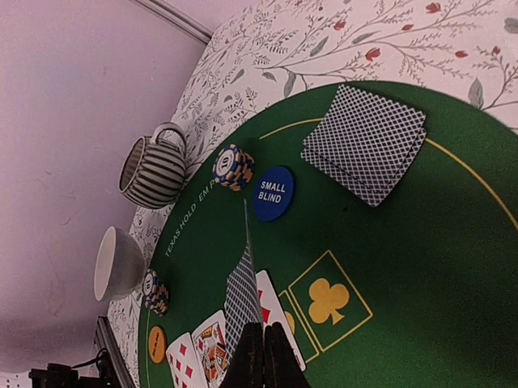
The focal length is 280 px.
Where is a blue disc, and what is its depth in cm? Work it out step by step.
Pixel: (273, 190)
Edges: (268, 220), (279, 166)
Apparent size = sqrt((279 - 268)^2 + (220 - 166)^2) = 55 px
Physical size ≈ 4.7 cm
Depth = focal length * physical size / apparent size = 280 * 4.7 / 55 = 23.9 cm
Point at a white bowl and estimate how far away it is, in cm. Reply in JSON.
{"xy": [121, 263], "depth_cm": 33.7}
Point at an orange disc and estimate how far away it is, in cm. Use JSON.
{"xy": [157, 343], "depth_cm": 29.4}
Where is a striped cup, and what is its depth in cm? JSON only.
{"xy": [154, 170], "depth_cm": 33.5}
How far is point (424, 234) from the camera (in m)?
0.135
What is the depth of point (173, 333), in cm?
28.0
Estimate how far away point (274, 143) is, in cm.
25.8
